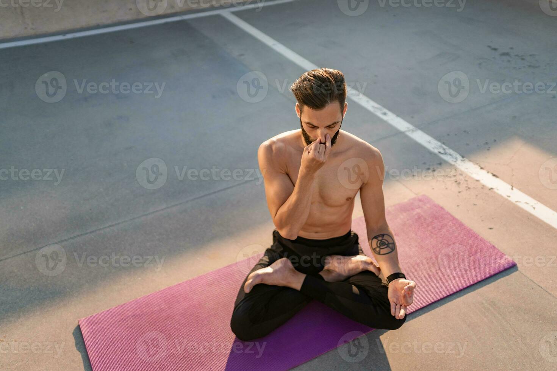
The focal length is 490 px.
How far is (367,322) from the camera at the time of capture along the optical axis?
9.50 feet

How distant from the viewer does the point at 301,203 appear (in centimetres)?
268

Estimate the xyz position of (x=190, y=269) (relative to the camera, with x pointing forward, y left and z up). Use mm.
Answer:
(3561, 638, -610)

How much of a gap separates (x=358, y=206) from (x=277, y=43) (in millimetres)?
3816

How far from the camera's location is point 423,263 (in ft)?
11.5

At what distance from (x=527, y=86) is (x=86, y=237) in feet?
16.9

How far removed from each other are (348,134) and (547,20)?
643 centimetres

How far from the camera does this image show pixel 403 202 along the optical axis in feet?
13.5

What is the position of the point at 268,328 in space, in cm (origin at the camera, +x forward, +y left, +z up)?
(295, 6, -86)

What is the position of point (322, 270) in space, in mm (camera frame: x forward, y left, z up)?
(3123, -282, -540)

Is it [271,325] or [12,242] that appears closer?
[271,325]

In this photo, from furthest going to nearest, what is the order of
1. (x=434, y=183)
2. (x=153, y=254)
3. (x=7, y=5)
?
(x=7, y=5), (x=434, y=183), (x=153, y=254)

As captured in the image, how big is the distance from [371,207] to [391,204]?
1192mm

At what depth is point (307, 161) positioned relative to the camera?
2521 mm

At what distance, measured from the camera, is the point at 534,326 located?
3049mm

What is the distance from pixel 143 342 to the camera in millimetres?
2982

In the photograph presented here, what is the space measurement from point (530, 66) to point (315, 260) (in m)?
4.81

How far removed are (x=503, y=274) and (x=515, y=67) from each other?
3867 millimetres

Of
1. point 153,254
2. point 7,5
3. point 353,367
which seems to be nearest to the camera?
point 353,367

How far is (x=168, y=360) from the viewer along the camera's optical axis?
2.87 metres

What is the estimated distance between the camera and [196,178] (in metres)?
4.50

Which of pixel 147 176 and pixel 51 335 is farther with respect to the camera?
pixel 147 176

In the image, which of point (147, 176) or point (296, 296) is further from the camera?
point (147, 176)
